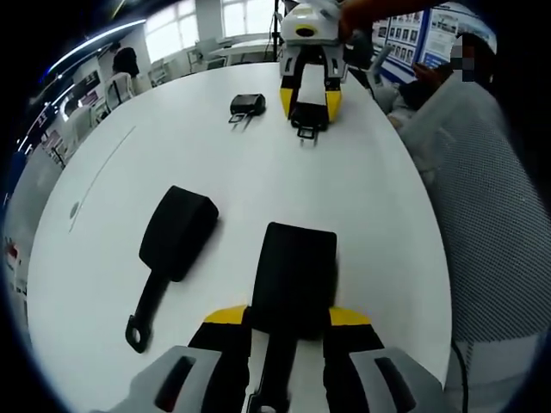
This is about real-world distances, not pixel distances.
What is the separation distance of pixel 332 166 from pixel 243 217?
0.361 feet

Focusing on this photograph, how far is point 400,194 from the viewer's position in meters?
0.171

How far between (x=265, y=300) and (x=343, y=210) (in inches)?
4.19

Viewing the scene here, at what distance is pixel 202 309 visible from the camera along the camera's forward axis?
11.9cm

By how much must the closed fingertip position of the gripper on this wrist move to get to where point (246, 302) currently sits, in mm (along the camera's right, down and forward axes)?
(-31, 2, 7)

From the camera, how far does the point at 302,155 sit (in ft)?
0.646

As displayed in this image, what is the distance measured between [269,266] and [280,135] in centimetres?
17.7

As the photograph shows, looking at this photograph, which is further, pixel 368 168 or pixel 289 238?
pixel 368 168

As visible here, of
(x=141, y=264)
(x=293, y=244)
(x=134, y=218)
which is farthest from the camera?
(x=134, y=218)

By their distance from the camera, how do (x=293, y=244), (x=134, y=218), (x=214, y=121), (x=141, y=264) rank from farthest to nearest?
1. (x=214, y=121)
2. (x=134, y=218)
3. (x=141, y=264)
4. (x=293, y=244)

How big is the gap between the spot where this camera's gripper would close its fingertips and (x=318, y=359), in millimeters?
49

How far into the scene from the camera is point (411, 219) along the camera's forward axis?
0.510 feet

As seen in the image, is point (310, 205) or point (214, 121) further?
point (214, 121)

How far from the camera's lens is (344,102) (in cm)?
27.8

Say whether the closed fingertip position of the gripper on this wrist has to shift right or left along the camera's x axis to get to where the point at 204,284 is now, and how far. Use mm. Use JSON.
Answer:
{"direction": "left", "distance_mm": 67}

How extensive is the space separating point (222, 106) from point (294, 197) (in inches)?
9.80

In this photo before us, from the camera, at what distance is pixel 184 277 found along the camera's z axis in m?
0.131

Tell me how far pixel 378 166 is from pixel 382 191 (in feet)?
0.130

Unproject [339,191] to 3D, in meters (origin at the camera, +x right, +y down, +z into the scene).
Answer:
(0.054, -0.028, 0.172)

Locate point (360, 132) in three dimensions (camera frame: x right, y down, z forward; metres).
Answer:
(0.110, -0.126, 0.226)

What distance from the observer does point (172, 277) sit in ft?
0.381

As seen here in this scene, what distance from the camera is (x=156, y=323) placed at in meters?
0.109

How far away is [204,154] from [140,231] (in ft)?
0.398

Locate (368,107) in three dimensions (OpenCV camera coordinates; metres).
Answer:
(0.165, -0.221, 0.278)

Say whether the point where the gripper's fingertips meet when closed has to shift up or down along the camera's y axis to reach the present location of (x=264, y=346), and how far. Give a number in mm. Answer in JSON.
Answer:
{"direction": "down", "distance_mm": 31}

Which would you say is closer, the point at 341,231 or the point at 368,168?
the point at 341,231

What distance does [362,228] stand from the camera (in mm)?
152
